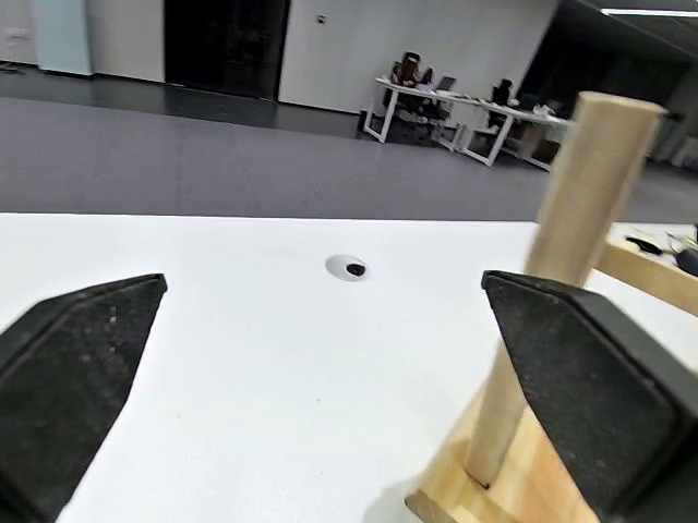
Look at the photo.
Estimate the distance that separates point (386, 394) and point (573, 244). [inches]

I get 7.8 in.

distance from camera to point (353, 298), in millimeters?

It's about 388 mm away.

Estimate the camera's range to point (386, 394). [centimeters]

About 28.0 cm.

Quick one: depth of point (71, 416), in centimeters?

6.3 cm, roughly.

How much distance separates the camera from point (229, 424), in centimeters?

That's 23.2 cm.

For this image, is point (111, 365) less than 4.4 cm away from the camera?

No

